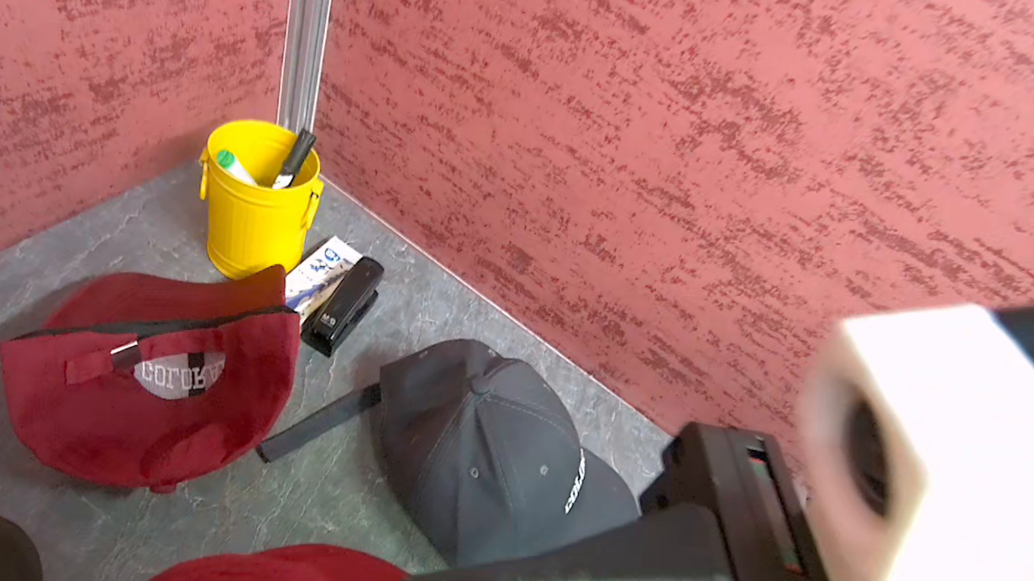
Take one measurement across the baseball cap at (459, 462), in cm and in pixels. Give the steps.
Physical size ≈ 14.9 cm
Endpoints: (422, 529), (517, 359)
Size in pixels = sqrt((517 - 422)^2 + (529 - 359)^2) = 195 px
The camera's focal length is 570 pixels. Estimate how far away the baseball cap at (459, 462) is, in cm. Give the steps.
Distance = focal length * physical size / size in pixels = 570 * 14.9 / 195 = 43.6 cm
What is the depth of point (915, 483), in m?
0.07
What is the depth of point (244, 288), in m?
0.52
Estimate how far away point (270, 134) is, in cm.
54.4
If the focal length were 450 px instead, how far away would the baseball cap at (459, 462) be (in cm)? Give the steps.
Distance = focal length * physical size / size in pixels = 450 * 14.9 / 195 = 34.4 cm
